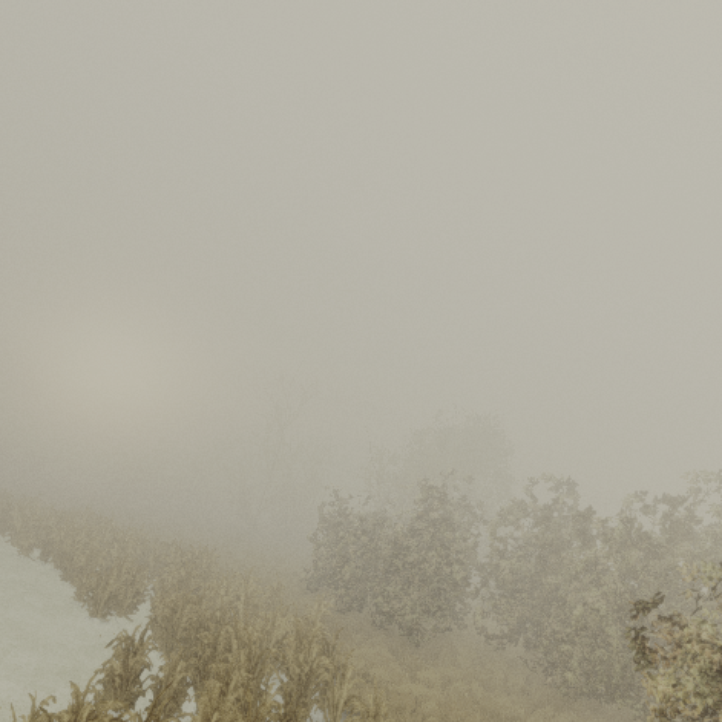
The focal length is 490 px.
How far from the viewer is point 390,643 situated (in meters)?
15.7

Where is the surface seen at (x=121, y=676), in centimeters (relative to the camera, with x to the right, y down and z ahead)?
(-444, 597, 897)

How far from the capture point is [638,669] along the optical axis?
6058 mm

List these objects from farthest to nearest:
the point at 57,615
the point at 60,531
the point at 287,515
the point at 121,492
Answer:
the point at 121,492 > the point at 287,515 > the point at 60,531 > the point at 57,615

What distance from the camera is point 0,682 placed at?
10374 millimetres

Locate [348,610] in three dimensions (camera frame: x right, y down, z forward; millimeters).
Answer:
(-424, 9757, 18091)

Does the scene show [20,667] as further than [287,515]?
No

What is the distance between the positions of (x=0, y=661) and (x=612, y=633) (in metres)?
14.8

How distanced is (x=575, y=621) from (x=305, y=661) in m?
7.93

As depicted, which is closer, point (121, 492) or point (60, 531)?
point (60, 531)

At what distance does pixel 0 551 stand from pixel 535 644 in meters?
22.9

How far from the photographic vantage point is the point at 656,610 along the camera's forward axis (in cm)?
1265

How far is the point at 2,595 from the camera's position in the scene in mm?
16419

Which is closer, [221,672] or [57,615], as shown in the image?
[221,672]

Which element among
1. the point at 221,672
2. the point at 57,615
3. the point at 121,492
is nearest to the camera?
the point at 221,672

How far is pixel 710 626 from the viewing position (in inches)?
205

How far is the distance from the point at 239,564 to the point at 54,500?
23.9m

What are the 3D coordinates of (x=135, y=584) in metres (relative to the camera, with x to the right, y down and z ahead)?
(-6.99, 7.13, 15.28)

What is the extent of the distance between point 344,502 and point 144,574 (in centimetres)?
1056
